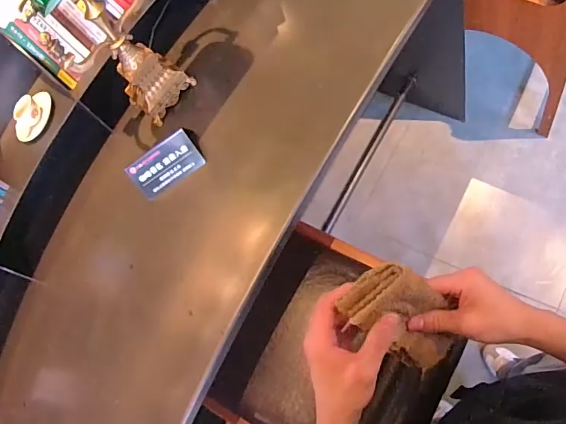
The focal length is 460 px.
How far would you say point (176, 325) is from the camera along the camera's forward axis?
2.729 feet

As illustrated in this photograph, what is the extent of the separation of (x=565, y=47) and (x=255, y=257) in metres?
0.991

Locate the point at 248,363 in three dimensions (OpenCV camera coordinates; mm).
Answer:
(-86, 312, 926)

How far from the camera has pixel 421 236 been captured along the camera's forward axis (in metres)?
1.575

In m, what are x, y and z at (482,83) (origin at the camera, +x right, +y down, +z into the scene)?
(0.762, -0.499, 1.616)

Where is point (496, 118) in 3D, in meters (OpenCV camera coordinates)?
(0.820, -0.358, 1.620)

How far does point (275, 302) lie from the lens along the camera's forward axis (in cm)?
95.3

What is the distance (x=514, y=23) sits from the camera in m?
1.087

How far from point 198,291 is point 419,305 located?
1.651 ft

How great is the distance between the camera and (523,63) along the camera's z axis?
157.3 cm

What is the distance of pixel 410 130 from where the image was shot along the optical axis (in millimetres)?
1708

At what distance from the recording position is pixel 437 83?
4.994 ft

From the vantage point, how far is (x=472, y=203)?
155.9 cm

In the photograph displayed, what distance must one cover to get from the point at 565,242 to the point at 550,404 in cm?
127.3

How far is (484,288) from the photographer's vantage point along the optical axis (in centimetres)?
42.0

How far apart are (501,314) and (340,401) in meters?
0.178
